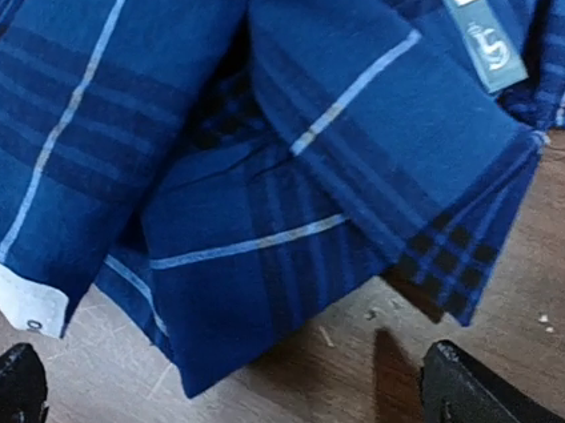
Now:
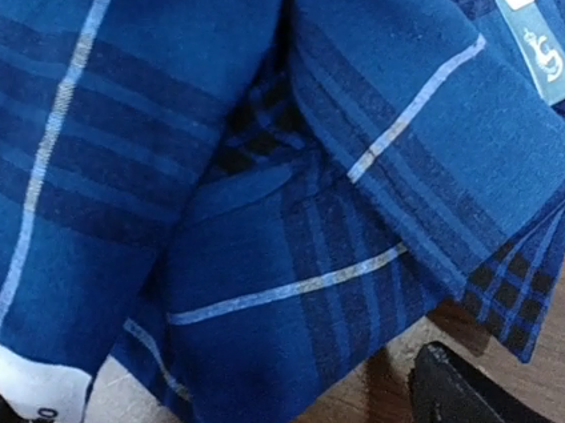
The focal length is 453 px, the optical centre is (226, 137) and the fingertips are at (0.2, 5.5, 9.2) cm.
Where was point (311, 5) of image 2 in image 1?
[259, 13]
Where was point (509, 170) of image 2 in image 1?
[440, 148]
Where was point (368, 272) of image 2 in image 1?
[315, 232]
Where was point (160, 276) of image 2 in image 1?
[145, 229]
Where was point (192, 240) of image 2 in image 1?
[169, 201]
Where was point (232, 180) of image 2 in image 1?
[202, 154]
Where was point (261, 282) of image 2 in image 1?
[226, 238]
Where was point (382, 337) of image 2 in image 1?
[331, 291]
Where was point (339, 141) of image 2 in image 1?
[284, 122]
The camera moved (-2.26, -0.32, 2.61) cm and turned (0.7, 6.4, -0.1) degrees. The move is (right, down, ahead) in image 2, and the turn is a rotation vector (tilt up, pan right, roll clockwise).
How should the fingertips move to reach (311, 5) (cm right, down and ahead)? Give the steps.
Match in image 1: (259, 13)
Lens distortion: small
With the camera's turn undone = (259, 13) rotated by (-0.7, -6.4, 0.1) degrees = (209, 19)
Shift in x = 209 − 311 = -102 px
Pixels from centre = 209 − 226 = -17 px
Depth = (focal length × move right − pixels from centre × move ahead) ÷ shift = (453 × (-2.26) − (-17) × 2.61) ÷ (-102) = (-1023.78 − (-44.37)) ÷ (-102) = -979.41 ÷ (-102) = 9.6 cm
Right of the camera ≈ 1.9 cm
Down from the camera ≈ -2.9 cm
From the fingertips = (right, down, depth) − fingertips = (1.9, -2.9, 9.6) − (0.2, 5.5, 9.2) = (1.7, -8.4, 0.4) cm
Would closing now pinch that exact spot? no
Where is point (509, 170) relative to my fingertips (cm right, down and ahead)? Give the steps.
Match in image 1: (440, 148)
Lens distortion: too large to triangulate
Depth ≈ 9.4 cm
Right of the camera ≈ 6.8 cm
Down from the camera ≈ 0.8 cm
From the fingertips = (right, down, depth) − fingertips = (6.8, 0.8, 9.4) − (0.2, 5.5, 9.2) = (6.6, -4.7, 0.2) cm
Would closing now pinch that exact spot? no
